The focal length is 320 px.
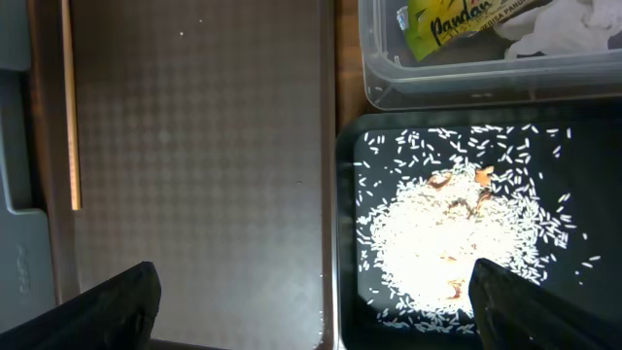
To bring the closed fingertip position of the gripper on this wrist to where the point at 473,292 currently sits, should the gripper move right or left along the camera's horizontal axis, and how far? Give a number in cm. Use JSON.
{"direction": "right", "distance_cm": 5.0}

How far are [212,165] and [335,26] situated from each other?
0.163 meters

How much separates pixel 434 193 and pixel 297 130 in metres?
0.123

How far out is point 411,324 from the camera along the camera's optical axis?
0.860 feet

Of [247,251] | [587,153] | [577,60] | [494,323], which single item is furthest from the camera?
[247,251]

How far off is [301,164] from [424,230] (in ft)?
0.374

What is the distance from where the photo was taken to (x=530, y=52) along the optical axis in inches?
7.97

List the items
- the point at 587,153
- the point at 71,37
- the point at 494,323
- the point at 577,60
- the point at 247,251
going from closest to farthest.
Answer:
1. the point at 494,323
2. the point at 577,60
3. the point at 587,153
4. the point at 247,251
5. the point at 71,37

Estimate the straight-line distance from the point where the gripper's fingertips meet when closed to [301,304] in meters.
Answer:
0.206

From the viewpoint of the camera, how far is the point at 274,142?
278 millimetres

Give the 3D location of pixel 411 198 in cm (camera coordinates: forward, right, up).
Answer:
(25.3, 8.3, -2.0)

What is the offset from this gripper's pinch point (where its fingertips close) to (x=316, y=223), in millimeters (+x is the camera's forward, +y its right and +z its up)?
(179, 7, -8)

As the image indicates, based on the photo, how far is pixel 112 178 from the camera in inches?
12.68

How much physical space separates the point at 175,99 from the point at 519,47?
28.0 centimetres

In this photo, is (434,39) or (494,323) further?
(434,39)

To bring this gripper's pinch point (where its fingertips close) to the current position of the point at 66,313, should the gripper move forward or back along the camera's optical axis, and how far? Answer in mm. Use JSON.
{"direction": "back", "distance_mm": 30}

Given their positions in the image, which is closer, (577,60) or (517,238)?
(577,60)

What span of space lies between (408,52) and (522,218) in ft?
0.496

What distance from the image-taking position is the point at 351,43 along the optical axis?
0.256 metres

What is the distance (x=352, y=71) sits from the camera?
0.258 metres

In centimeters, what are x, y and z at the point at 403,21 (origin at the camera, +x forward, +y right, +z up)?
(23.1, 7.0, 11.2)

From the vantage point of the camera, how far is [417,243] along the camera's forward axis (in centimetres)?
25.4

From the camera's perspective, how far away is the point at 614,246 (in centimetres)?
22.3

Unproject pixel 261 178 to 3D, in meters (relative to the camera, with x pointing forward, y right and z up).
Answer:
(0.283, -0.041, -0.004)

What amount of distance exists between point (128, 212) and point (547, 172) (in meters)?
0.373

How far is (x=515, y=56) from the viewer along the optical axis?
21.0 cm

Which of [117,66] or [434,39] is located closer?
[434,39]
